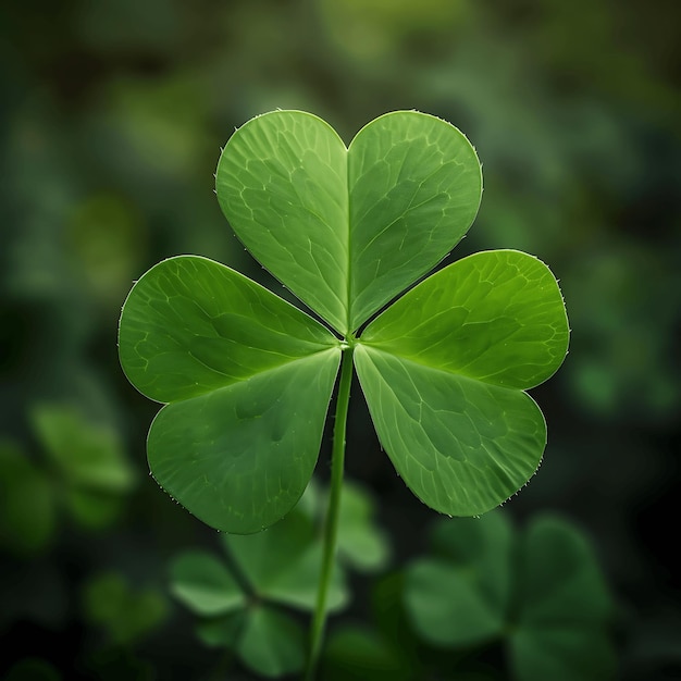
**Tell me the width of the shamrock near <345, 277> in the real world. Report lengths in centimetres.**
3.6 centimetres

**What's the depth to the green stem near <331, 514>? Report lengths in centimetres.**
9.9 centimetres

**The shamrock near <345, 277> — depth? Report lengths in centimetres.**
9.8 centimetres

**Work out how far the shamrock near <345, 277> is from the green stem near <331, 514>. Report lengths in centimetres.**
2.0 centimetres

